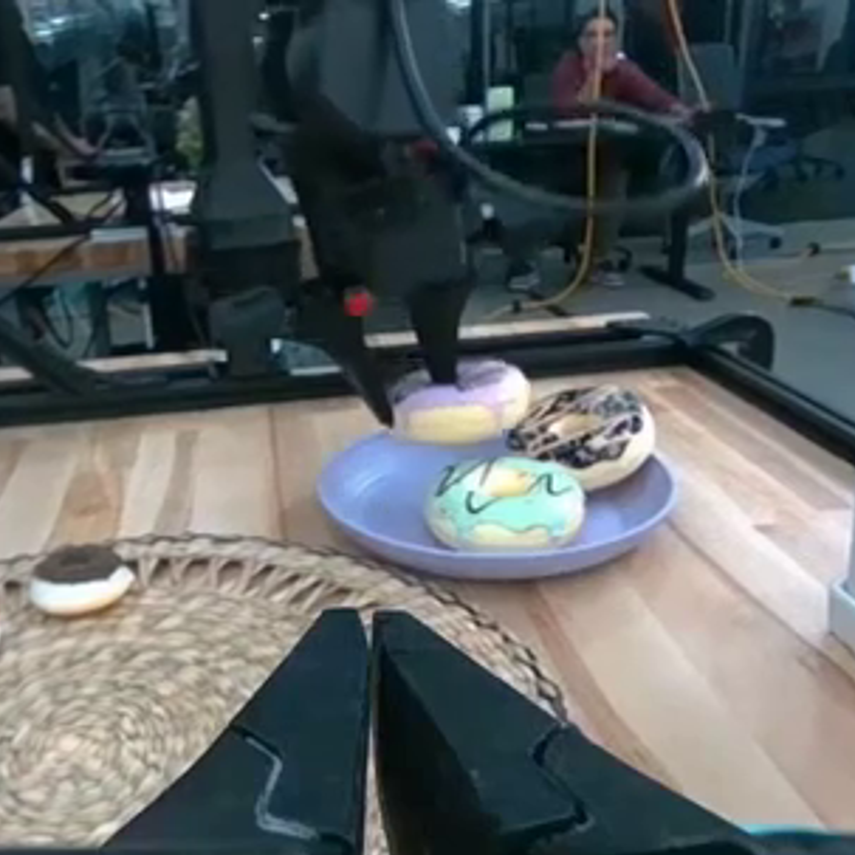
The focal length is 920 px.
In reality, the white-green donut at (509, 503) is 0.079 metres wide.
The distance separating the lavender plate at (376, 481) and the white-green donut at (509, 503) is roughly 0.116 metres.
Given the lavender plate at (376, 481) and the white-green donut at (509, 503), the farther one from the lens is the lavender plate.
